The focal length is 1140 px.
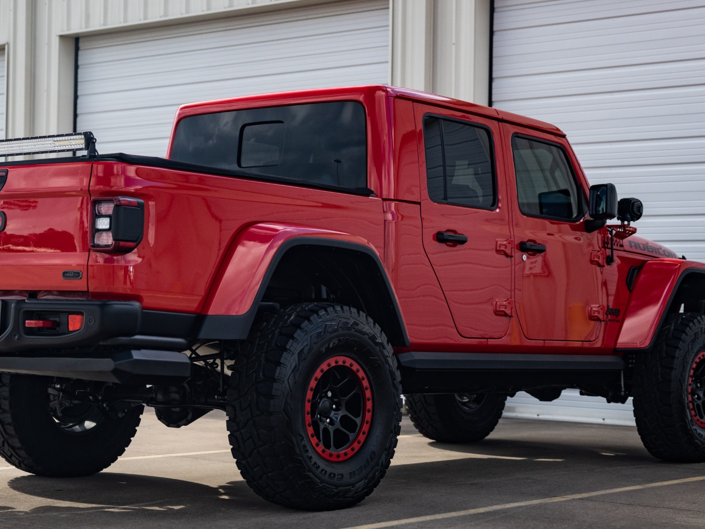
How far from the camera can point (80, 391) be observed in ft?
19.6

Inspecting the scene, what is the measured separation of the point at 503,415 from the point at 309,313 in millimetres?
6969

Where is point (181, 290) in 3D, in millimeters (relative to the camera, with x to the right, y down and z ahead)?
(-750, 115, 4971)

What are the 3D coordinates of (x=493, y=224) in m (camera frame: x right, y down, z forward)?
(0.82, -0.23, 6.63)

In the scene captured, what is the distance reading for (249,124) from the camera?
677 cm

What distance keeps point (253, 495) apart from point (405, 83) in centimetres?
698

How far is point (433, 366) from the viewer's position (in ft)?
20.2

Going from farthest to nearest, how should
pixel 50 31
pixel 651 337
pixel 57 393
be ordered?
1. pixel 50 31
2. pixel 651 337
3. pixel 57 393

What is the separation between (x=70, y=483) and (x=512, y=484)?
8.30 ft

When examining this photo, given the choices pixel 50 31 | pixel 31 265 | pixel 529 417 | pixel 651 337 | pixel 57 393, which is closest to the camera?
pixel 31 265

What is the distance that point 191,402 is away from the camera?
550 cm

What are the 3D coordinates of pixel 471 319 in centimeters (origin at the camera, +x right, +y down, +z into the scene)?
(67, 31, 642)

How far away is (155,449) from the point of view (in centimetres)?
805

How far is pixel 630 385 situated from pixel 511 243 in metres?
1.87

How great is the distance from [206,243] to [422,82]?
7343 millimetres

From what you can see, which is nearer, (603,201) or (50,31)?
(603,201)

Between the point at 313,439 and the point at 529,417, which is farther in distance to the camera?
the point at 529,417

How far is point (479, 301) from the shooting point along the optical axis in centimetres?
647

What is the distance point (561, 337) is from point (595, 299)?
0.49m

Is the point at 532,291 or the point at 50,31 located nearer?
the point at 532,291

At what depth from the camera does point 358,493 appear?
18.0 ft

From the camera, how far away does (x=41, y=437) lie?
6.25 m

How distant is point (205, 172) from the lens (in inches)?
199
